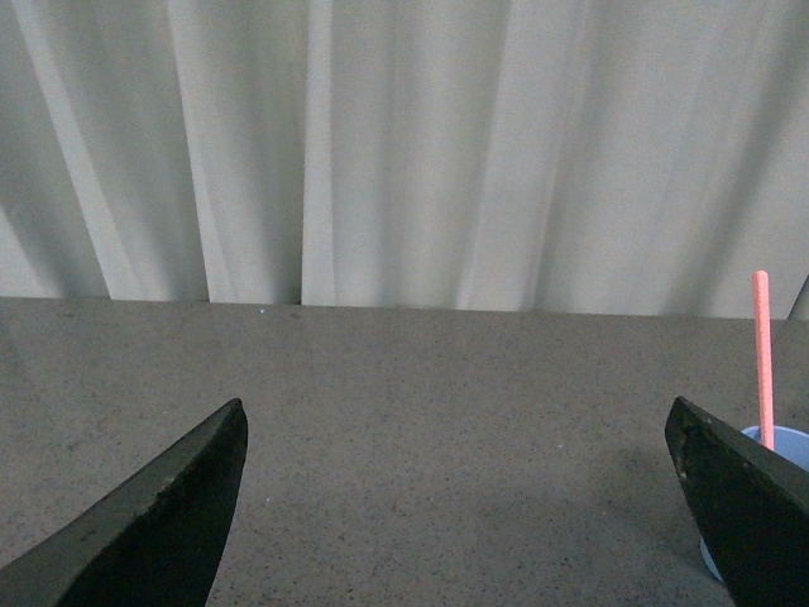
Input: To get the tool pointing straight at the blue cup at <790, 441>, which way do I go and by how much? Use cm.
Output: 25.7 cm right / 18.0 cm down
Input: What forward distance along the approach axis separates the fingertips from the blue cup at <790, 441>? Use cm.
Output: 17.5 cm
